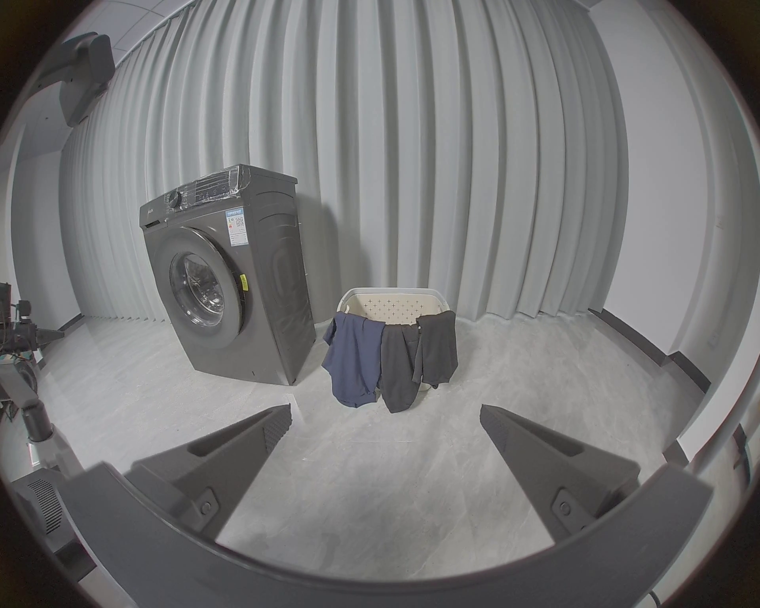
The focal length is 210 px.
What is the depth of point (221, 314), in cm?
65.0
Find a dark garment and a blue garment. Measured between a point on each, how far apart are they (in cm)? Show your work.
Dark garment: pixel (399, 341), depth ≈ 64.4 cm
Blue garment: pixel (352, 360), depth ≈ 67.5 cm
Gap across the image ≈ 17.0 cm
Depth gap = 67.5 − 64.4 = 3.1 cm
Total distance = √(gap across the image² + depth gap²) = √(17.0² + 3.1²) = 17.3 cm
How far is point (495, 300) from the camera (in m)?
1.258
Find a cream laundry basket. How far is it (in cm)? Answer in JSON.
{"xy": [392, 304], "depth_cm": 89.5}
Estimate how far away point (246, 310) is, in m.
0.637
